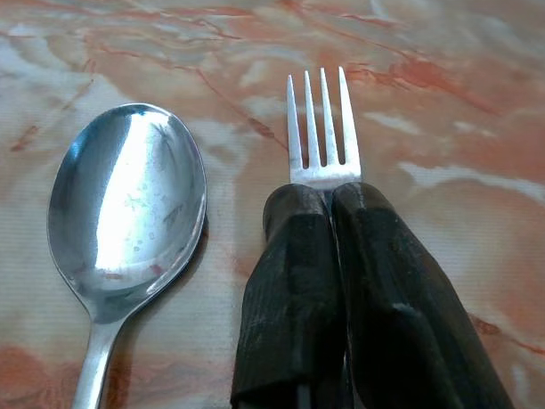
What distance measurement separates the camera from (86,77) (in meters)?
0.129

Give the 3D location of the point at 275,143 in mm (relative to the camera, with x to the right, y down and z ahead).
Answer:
(0, -20, 114)

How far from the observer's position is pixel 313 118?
126mm

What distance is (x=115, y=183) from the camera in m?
0.102

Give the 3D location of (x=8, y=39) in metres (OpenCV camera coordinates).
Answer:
(-0.108, -0.068, 0.143)

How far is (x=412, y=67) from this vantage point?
14.8 cm

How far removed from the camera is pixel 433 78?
0.145 metres

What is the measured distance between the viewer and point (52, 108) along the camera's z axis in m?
0.118

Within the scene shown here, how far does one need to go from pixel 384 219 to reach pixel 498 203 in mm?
53

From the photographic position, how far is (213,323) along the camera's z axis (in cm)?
8.0

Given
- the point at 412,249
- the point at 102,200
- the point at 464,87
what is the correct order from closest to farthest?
1. the point at 412,249
2. the point at 102,200
3. the point at 464,87

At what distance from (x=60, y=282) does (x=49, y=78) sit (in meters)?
0.081

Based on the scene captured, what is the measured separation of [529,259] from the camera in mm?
99

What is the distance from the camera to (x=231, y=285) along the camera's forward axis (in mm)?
85

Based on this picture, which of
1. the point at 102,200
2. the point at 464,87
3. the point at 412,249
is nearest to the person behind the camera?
the point at 412,249

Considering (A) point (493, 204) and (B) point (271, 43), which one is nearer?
(A) point (493, 204)

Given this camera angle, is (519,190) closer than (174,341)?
No

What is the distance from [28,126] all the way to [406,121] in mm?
128

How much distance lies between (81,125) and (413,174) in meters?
0.108

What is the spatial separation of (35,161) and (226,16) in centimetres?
10.5

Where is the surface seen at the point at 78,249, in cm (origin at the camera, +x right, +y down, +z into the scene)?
(-5.2, 1.2, 9.3)

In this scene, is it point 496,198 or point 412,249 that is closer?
point 412,249

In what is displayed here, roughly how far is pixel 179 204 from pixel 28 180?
4.4cm
